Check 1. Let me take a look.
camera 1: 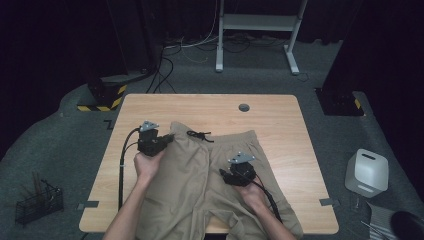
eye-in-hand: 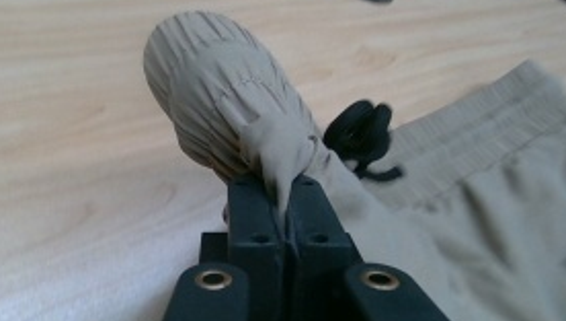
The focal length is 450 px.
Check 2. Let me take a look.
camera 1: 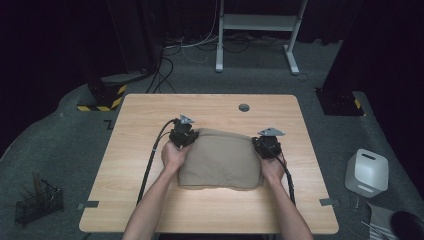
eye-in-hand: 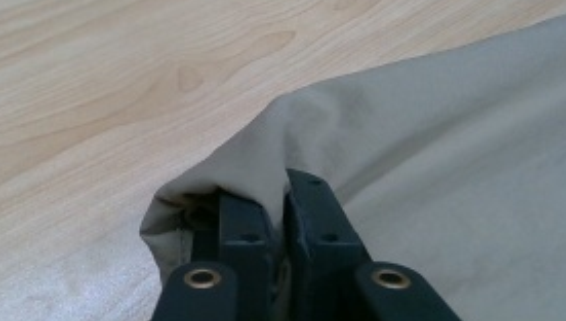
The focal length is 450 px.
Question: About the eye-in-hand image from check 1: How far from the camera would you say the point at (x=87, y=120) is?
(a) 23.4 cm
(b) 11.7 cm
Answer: a

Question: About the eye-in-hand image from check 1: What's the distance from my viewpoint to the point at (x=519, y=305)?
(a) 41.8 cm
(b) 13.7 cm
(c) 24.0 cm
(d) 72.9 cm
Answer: c

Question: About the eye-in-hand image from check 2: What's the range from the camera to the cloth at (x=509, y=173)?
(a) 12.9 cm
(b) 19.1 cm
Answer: b

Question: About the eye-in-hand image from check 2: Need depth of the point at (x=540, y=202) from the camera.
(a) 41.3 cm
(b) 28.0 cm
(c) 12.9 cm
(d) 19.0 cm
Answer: d

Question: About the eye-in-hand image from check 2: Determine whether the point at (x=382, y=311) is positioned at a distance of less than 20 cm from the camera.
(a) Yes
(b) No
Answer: a

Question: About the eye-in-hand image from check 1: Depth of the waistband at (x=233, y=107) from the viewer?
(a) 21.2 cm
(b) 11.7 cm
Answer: b

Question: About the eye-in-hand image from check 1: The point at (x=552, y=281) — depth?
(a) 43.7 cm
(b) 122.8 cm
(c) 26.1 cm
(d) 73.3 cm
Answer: c

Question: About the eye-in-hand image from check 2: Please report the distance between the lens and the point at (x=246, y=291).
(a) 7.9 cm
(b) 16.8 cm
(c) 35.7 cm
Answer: a

